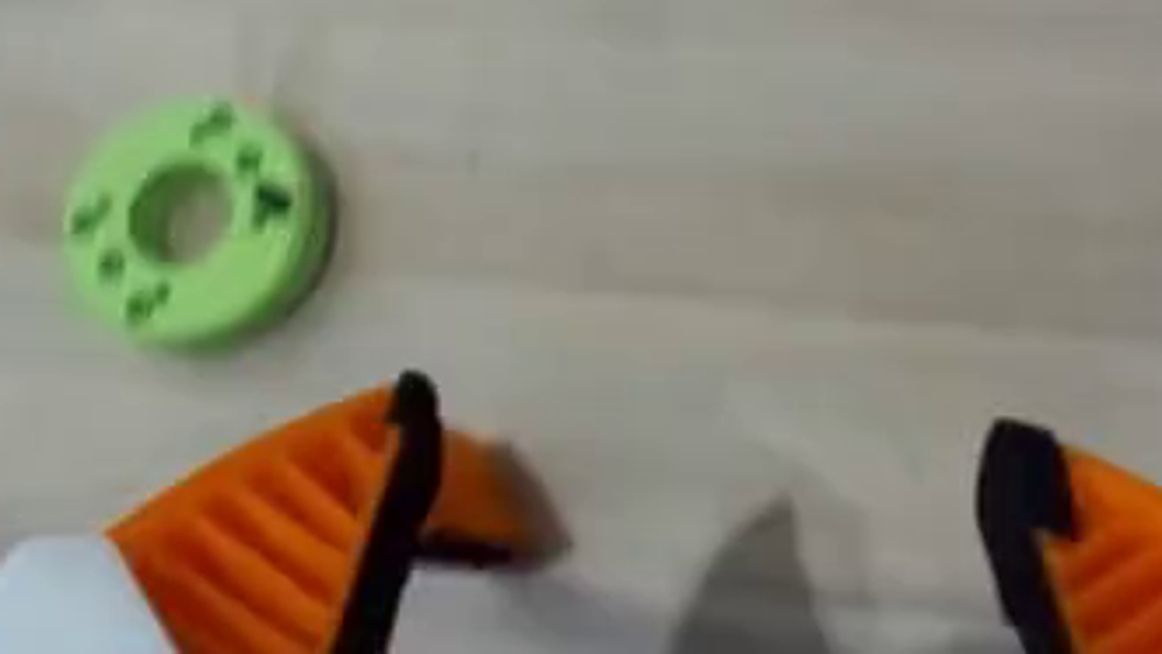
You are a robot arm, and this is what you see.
Can the hand, opened 11 centimetres, get around the green disc at (201, 166)? Return a boolean.

true

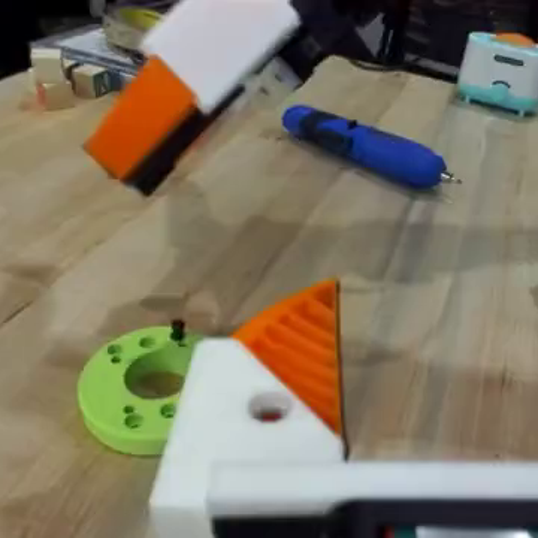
Can the hand, opened 2 centimetres, get around the blue screwdriver at (398, 157)? Return a boolean.

false

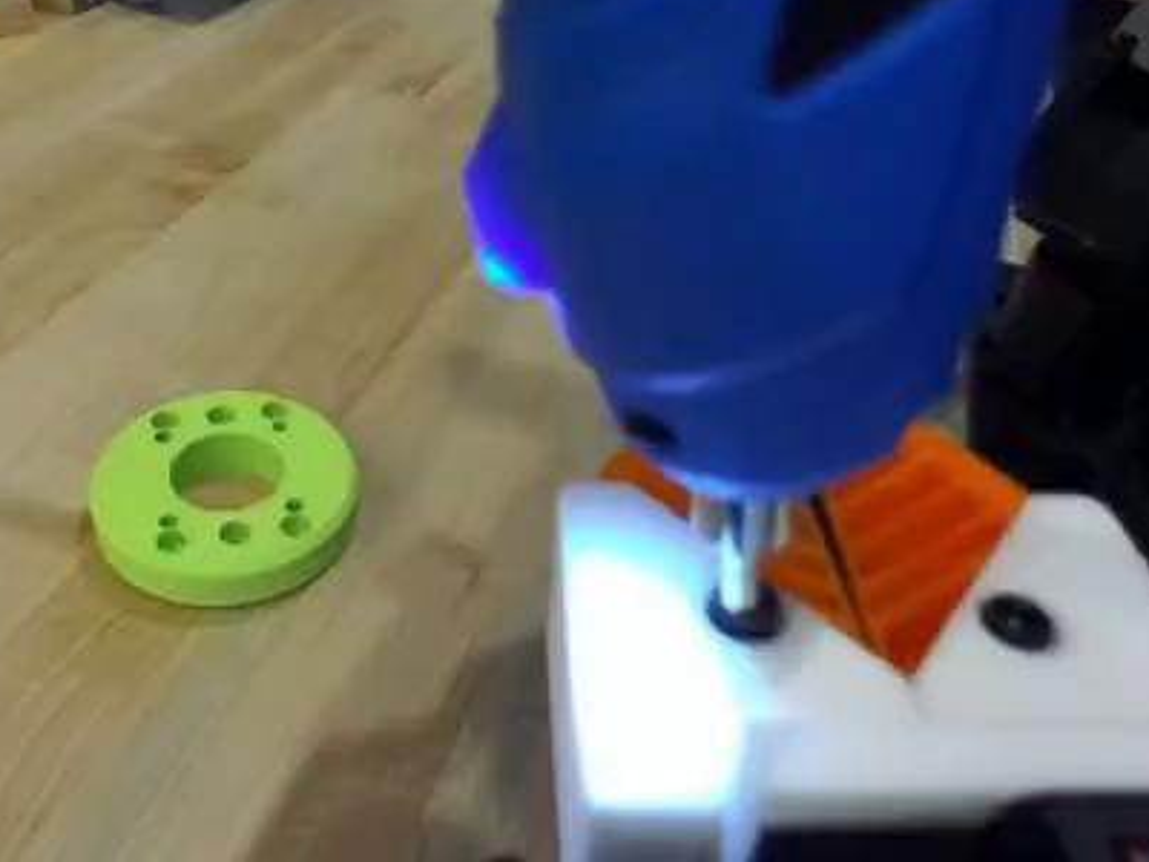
Can the hand, opened 20 centimetres, get around the round green disc at (211, 555)? Return a boolean.

true

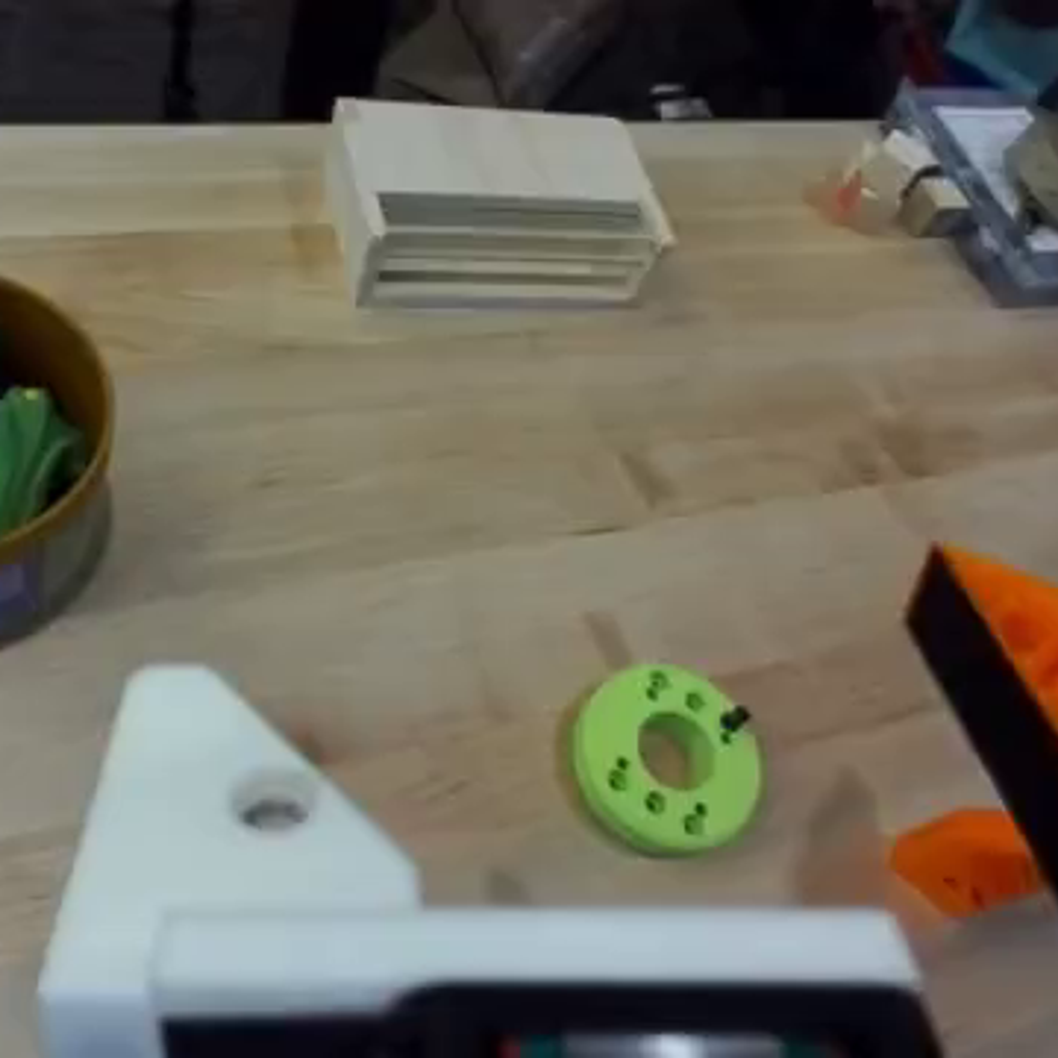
Can the hand, opened 6.6 centimetres, get around the disc at (671, 821)? Return a boolean.

false

